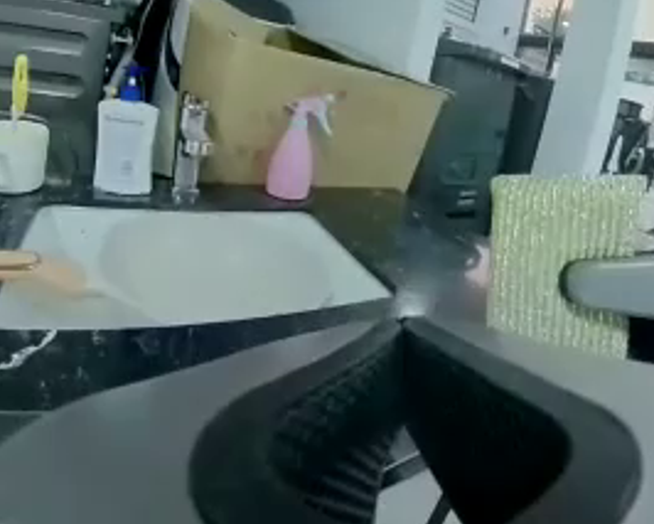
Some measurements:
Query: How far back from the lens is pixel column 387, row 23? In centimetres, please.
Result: 104cm.
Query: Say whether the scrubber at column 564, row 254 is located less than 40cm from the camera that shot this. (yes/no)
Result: Yes.
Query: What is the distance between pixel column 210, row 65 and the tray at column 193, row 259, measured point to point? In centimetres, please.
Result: 38cm.
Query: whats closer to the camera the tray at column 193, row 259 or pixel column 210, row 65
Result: The tray at column 193, row 259.
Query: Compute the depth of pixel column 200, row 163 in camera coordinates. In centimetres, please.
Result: 69cm.
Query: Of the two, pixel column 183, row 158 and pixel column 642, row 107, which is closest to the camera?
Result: Pixel column 183, row 158.
